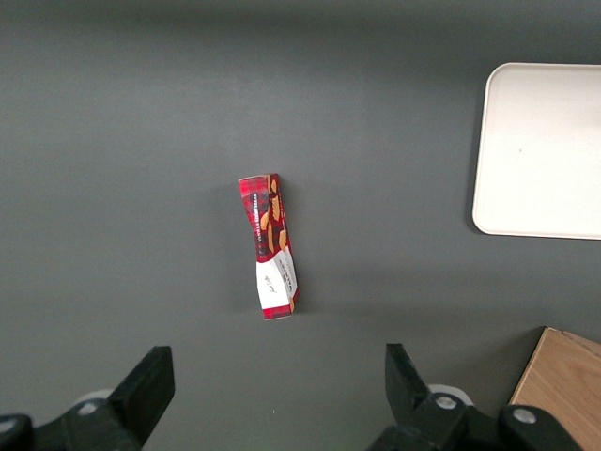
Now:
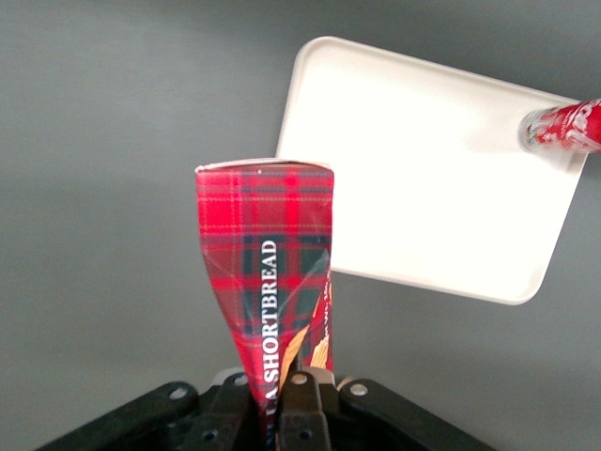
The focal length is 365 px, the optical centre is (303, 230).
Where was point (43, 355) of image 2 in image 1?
[316, 331]
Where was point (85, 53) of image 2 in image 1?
[337, 108]
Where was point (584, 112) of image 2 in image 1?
out of view
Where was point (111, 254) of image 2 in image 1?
[361, 248]
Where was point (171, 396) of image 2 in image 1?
on the gripper
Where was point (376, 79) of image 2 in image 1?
[549, 84]
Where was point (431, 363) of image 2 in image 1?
out of view
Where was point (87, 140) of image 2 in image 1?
[341, 168]
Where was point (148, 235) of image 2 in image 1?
[387, 230]
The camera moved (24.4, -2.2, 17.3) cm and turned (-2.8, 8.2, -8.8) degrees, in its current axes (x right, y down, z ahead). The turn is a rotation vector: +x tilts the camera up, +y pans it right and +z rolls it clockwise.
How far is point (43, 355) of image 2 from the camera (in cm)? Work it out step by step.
Match in image 1: (316, 331)
Lens distortion: small
With the camera's turn undone = (316, 331) rotated by (2.8, -8.2, 8.8) degrees = (250, 310)
Shift in x = 250 - 43 = 207 px
Pixels from centre = 250 - 303 = -53 px
Depth = (focal length * move right - pixels from centre * move ahead) / shift = (365 * 24.4 - (-53) * 17.3) / 207 = (8906 - (-916.9)) / 207 = 9822.9 / 207 = 47.5 cm
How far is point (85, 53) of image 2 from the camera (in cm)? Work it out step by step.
Match in image 1: (337, 108)
Lens distortion: small
With the camera's turn undone = (337, 108) rotated by (2.8, -8.2, 8.8) degrees = (305, 92)
Shift in x = 305 - 85 = 220 px
Pixels from centre = 305 - 303 = 2 px
Depth = (focal length * move right - pixels from centre * move ahead) / shift = (365 * 24.4 - 2 * 17.3) / 220 = (8906 - 34.6) / 220 = 8871.4 / 220 = 40.3 cm
